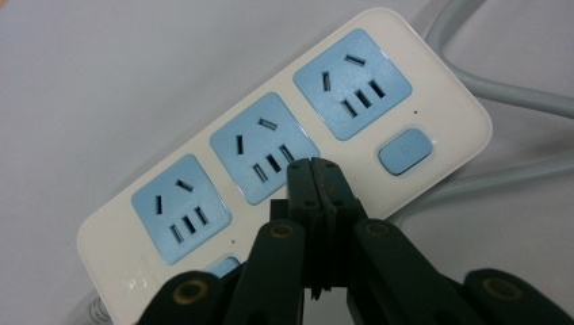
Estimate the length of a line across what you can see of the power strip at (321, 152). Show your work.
True size ≈ 16.5 cm
Edges: (107, 306), (443, 66)
Size in pixels = √((443 - 107)² + (306 - 66)²) = 413 px
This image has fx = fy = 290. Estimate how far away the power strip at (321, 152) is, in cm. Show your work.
Depth = focal length × true size / size in pixels = 290 × 16.5 / 413 = 11.6 cm
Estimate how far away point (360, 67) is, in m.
0.116
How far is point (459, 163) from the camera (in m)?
0.106
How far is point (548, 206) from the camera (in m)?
0.124
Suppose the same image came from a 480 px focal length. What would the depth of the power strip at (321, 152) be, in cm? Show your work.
Depth = focal length × true size / size in pixels = 480 × 16.5 / 413 = 19.2 cm
